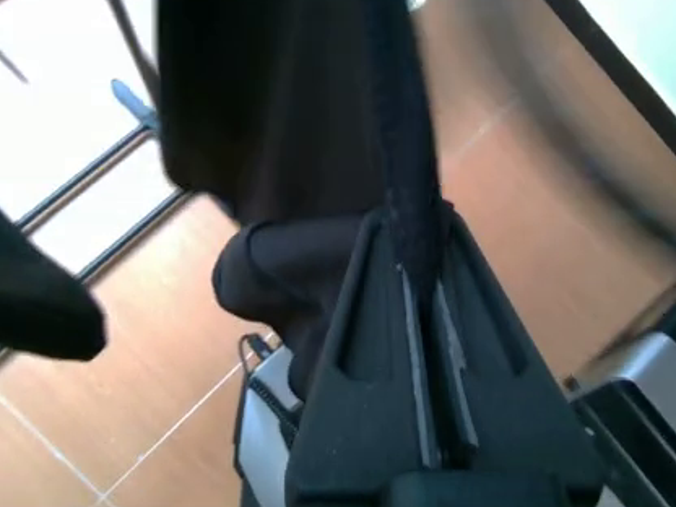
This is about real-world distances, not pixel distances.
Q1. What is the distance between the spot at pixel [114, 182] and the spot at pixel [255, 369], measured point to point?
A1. Approximately 544mm

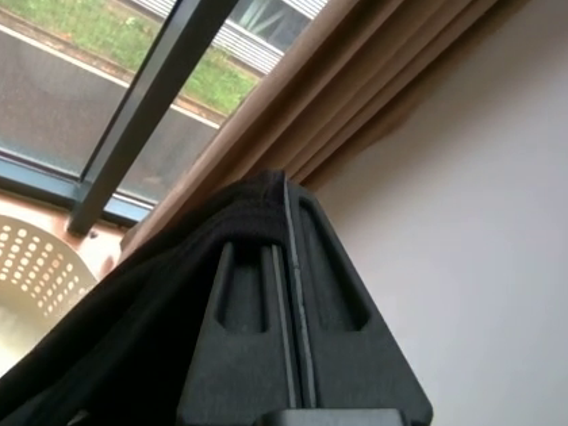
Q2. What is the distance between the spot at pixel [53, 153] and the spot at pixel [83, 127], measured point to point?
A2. Approximately 163mm

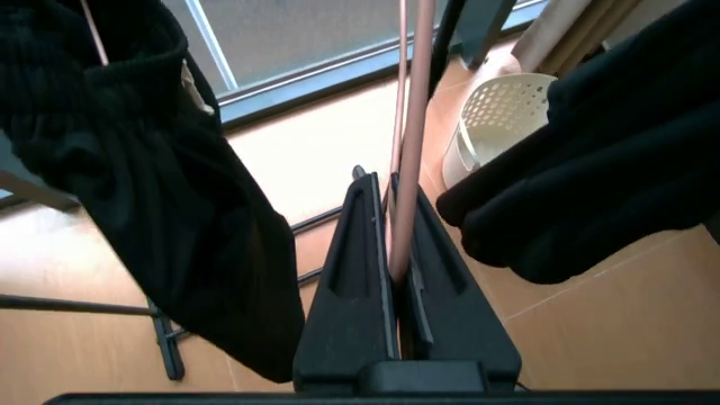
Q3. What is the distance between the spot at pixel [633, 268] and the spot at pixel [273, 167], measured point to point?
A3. Approximately 1262mm

